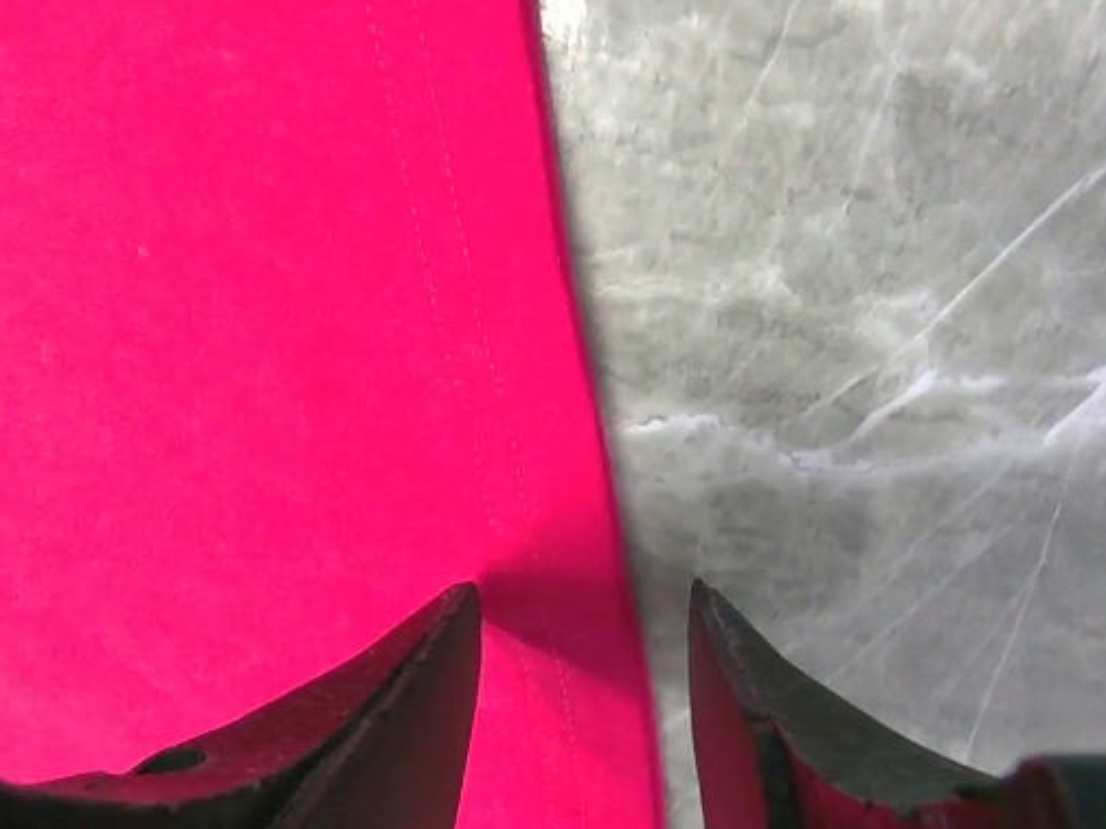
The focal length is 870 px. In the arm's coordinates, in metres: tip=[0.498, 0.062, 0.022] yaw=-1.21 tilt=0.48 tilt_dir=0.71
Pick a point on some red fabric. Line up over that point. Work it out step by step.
Red fabric: at (240, 382)
Going straight down, the gripper lands at: (584, 595)
Offset right in the image ≈ -0.059 m
Offset up in the image ≈ 0.036 m
Image right, in the arm's axes = (cos(yaw), sin(yaw)) = (cos(-1.21), sin(-1.21)) = (0.353, -0.936)
Image up, in the arm's axes = (-sin(yaw), cos(yaw)) = (0.936, 0.353)
Move = offset right · image right + offset up · image up = -0.059 · (0.353, -0.936) + 0.036 · (0.936, 0.353) = (0.013, 0.068) m
Target = tip + move = (0.498, 0.062) + (0.013, 0.068) = (0.511, 0.130) m
Length of the move = √(0.013² + 0.068²) = 0.069 m
Already lined up (within 0.02 m)? 0.069 ≥ 0.02, so no
